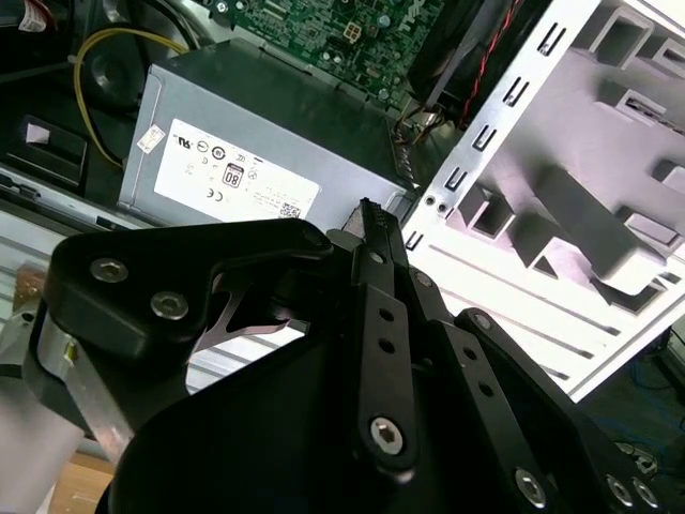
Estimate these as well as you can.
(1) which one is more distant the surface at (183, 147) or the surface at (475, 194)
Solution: the surface at (475, 194)
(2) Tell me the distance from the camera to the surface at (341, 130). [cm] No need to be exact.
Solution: approx. 25 cm
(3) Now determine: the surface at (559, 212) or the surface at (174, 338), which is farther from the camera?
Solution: the surface at (559, 212)
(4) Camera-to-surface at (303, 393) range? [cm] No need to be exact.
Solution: approx. 7 cm
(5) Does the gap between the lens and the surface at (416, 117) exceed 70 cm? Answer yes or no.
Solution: no
